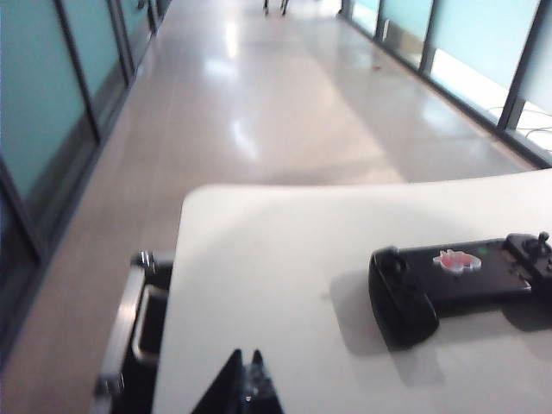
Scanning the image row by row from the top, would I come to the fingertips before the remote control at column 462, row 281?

No

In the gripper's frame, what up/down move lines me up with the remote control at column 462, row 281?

Down 0.191 metres

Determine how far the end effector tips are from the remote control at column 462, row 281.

Around 0.380 metres

